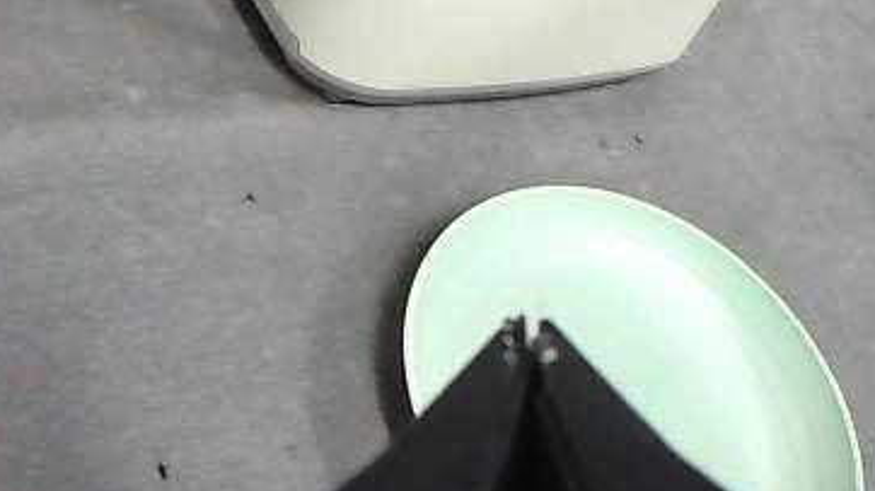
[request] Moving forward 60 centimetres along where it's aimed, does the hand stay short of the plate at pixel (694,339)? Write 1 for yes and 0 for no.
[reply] 0
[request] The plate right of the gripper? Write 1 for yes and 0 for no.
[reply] 1
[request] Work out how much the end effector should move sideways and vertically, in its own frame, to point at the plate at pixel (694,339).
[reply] 7.4 centimetres right / 18.2 centimetres down
